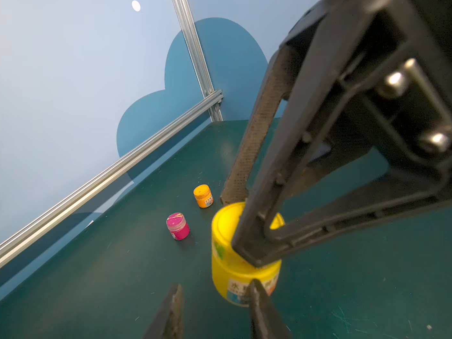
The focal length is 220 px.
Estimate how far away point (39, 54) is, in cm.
44.2
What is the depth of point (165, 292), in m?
0.31
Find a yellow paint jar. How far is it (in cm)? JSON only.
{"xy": [226, 270], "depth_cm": 10.4}
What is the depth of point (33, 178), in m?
0.46
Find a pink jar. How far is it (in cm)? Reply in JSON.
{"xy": [177, 226], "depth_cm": 36.4}
